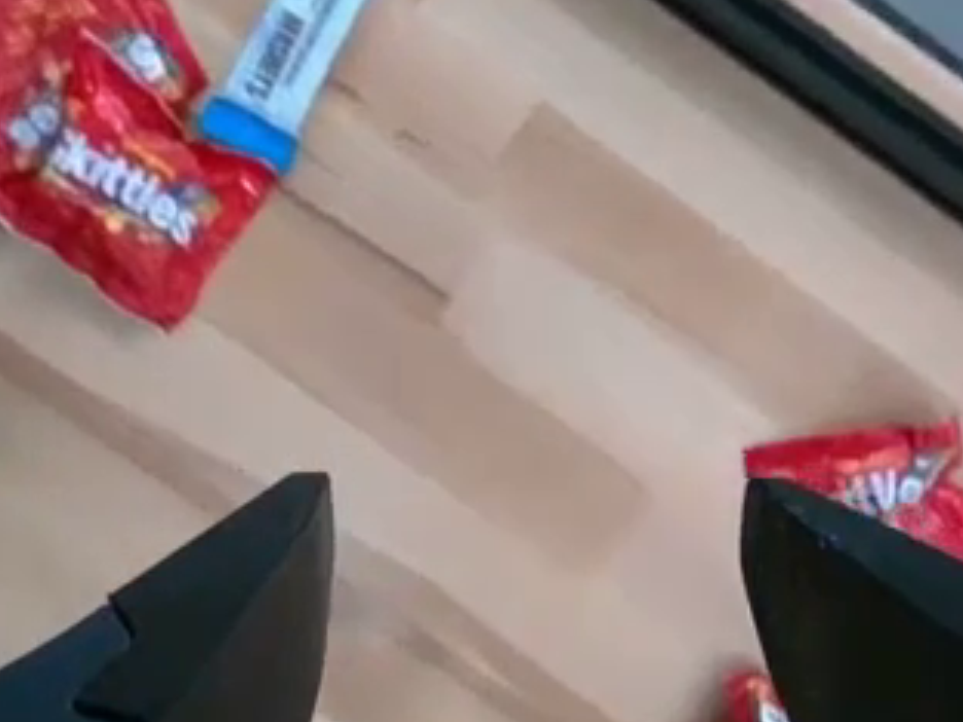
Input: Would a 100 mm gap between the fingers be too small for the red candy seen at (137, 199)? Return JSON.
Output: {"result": false}
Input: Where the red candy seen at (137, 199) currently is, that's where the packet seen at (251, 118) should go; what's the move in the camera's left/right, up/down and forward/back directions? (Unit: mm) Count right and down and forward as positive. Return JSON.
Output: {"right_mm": -34, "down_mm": 30, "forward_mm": -17}
